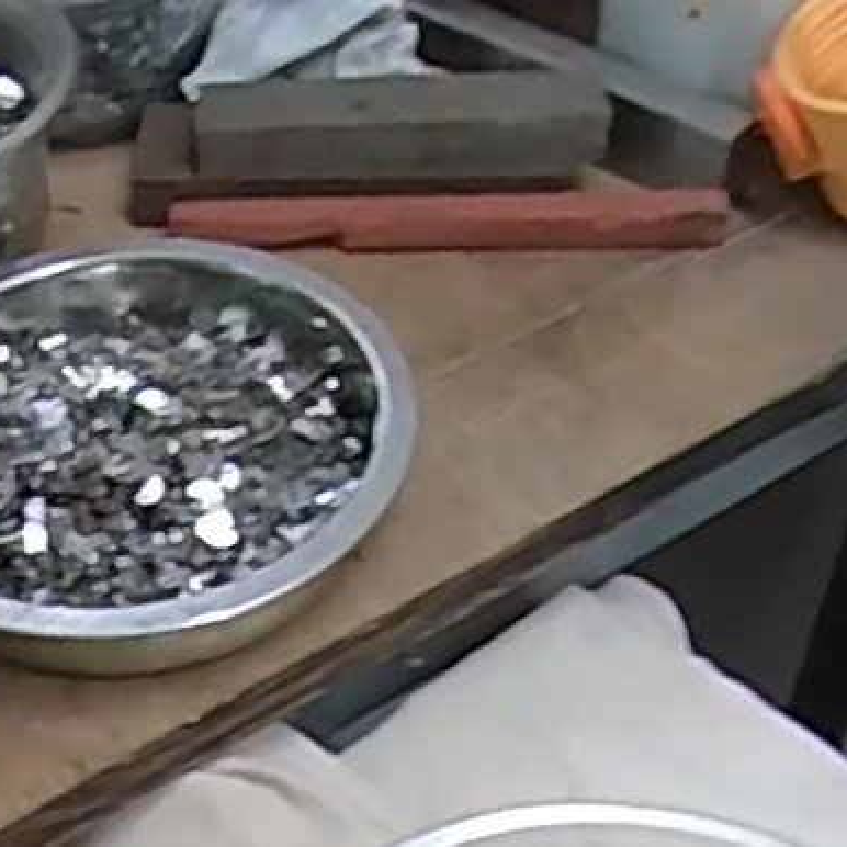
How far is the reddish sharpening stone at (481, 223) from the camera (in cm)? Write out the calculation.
Edge pixels: (168, 216), (731, 216)
Real size ≈ 14.9 cm
Apparent size = 731 − 168 = 563 px
Focal length ≈ 1530 px
Distance from the camera = focal length × real size ÷ apparent size = 1530 × 14.9 ÷ 563 = 40.5 cm
